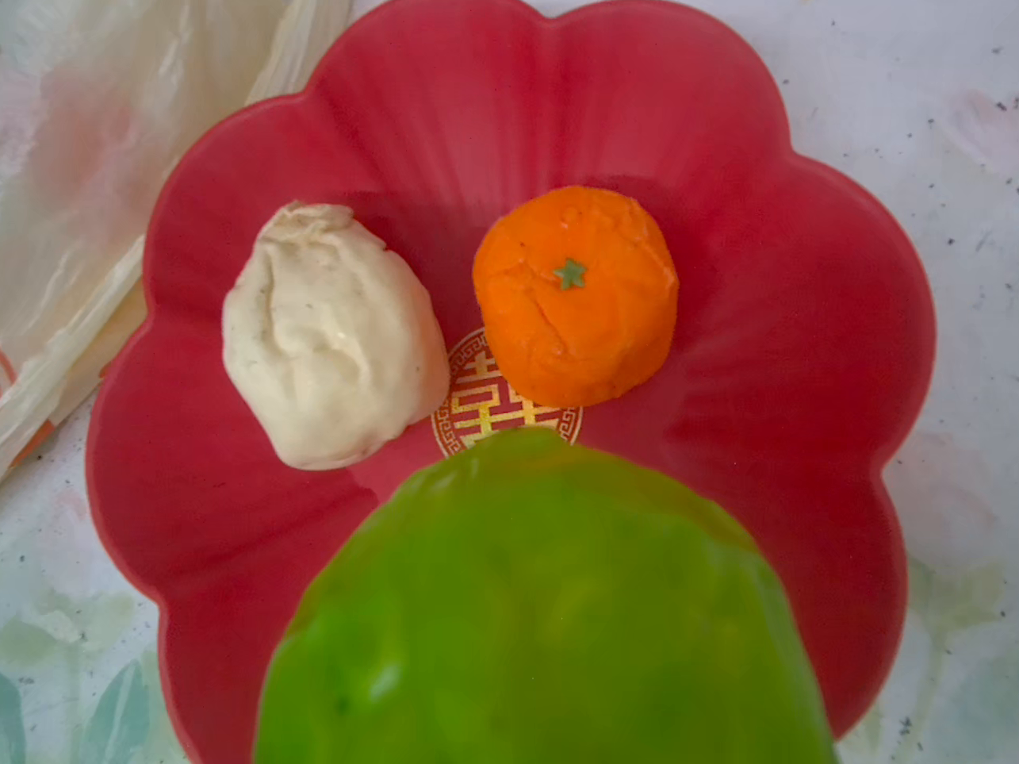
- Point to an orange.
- <575, 297>
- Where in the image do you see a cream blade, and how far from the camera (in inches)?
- Not found
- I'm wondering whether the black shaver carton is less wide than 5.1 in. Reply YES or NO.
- Not in the image
